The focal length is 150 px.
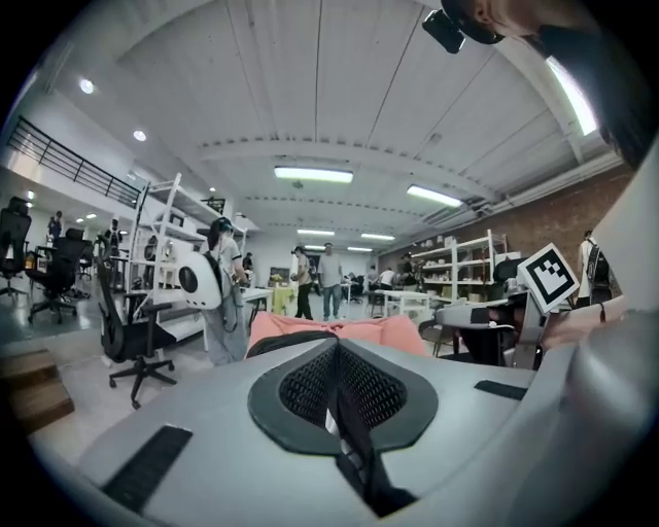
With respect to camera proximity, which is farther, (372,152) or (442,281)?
(442,281)

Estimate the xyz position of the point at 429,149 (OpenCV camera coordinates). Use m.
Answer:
(1.511, -1.786, 1.852)

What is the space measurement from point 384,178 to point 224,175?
336.5 centimetres

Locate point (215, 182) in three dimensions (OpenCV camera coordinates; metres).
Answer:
(-2.463, -1.735, 2.610)

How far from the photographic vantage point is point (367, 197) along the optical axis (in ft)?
11.786

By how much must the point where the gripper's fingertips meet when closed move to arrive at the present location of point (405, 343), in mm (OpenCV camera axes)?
(278, 257, 432)

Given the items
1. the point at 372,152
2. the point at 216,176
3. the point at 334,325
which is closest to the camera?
the point at 334,325

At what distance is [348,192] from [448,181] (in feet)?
7.007

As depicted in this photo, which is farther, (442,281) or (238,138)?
(442,281)

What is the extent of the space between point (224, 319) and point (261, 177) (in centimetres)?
294.9

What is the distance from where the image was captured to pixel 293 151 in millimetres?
1986

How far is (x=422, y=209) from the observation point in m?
3.830

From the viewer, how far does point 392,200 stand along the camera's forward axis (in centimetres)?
359.8

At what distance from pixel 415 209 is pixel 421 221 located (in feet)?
2.400

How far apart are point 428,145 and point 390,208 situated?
226.7 centimetres

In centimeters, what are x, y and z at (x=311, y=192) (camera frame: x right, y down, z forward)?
(-50.7, -174.5, 356.4)

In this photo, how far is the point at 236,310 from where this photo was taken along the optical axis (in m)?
1.285

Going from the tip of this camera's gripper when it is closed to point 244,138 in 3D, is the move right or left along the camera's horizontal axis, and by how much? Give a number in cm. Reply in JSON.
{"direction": "left", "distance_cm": 136.9}

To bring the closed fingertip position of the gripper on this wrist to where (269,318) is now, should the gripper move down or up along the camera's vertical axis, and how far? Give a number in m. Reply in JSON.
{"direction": "down", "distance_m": 0.154}

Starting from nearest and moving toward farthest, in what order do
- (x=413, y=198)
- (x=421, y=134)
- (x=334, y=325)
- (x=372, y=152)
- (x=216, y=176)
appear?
1. (x=334, y=325)
2. (x=421, y=134)
3. (x=372, y=152)
4. (x=216, y=176)
5. (x=413, y=198)

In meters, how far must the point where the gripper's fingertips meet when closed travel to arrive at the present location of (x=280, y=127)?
2.624

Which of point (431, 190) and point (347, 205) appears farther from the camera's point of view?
point (347, 205)

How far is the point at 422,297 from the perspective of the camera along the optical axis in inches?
100.66

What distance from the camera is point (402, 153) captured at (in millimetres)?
2070

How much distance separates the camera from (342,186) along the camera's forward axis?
10.644 feet

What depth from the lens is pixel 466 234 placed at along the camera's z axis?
3460mm

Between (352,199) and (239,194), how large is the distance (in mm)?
2970
